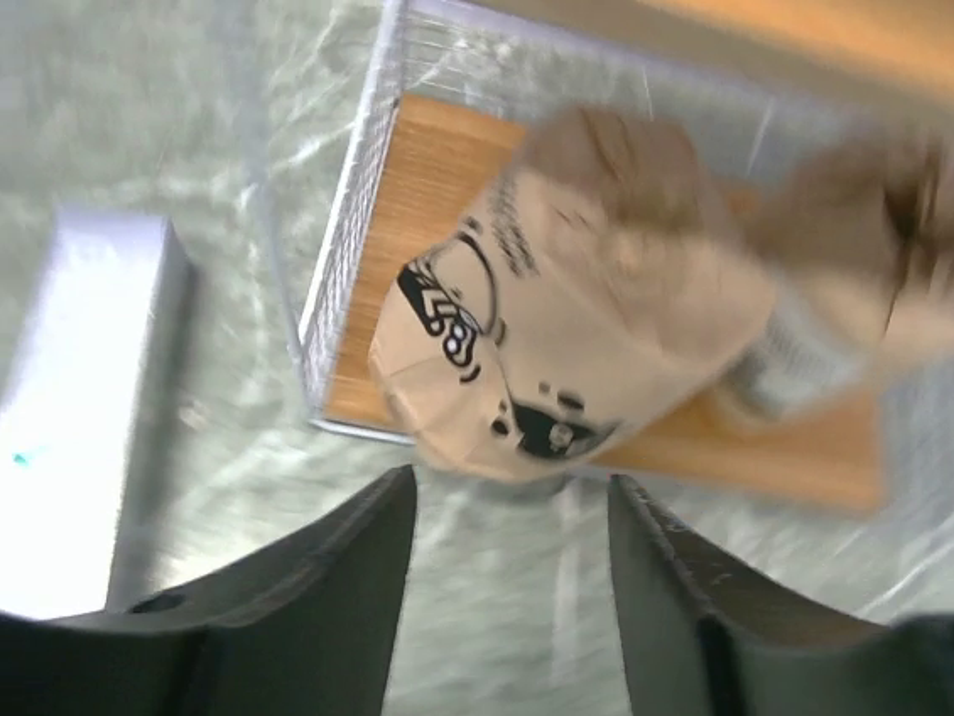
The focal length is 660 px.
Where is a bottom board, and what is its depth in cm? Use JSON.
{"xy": [826, 456], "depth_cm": 35.3}
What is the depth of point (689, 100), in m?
0.43
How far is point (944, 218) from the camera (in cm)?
25.7
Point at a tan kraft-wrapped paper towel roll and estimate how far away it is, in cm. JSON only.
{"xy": [593, 294], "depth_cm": 20.1}
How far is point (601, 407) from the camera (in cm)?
21.9
